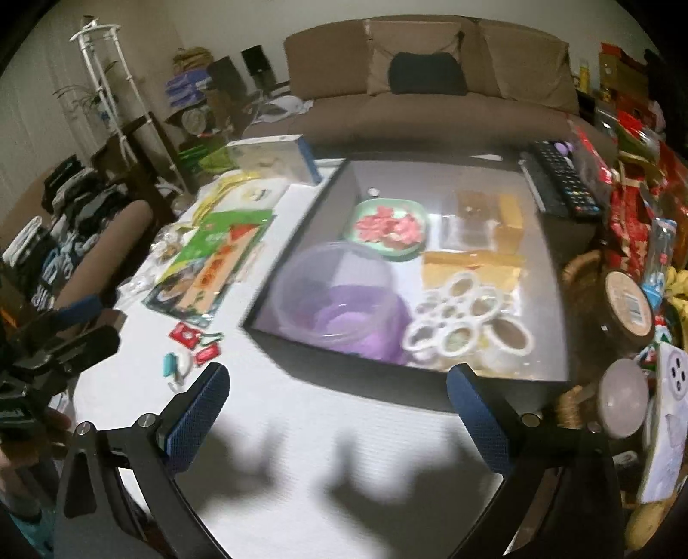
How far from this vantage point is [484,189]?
35.4 cm

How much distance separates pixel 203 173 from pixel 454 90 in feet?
5.234

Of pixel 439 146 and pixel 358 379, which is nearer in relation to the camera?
pixel 358 379

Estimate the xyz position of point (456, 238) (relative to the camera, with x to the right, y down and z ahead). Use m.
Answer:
(0.188, -0.075, 0.386)

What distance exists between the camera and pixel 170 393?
32.2cm

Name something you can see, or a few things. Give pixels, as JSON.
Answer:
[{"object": "purple tub", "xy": [336, 297]}, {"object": "clear bag", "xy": [469, 215]}, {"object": "white ring tray", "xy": [456, 310]}]

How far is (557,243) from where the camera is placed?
27.6cm

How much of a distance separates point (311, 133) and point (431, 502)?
4.045 feet

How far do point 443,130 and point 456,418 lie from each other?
3.262 feet

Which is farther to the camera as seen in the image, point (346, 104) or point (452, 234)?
point (346, 104)

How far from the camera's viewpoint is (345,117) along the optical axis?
38.54 inches

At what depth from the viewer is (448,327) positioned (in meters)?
0.247

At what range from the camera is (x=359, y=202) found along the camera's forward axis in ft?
1.524

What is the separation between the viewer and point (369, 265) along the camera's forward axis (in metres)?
0.254

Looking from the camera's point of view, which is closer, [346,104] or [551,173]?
[551,173]

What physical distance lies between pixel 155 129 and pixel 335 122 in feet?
3.410

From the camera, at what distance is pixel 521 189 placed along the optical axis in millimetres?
305

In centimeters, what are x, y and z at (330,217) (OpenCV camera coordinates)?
(-1.0, -9.6, 36.6)
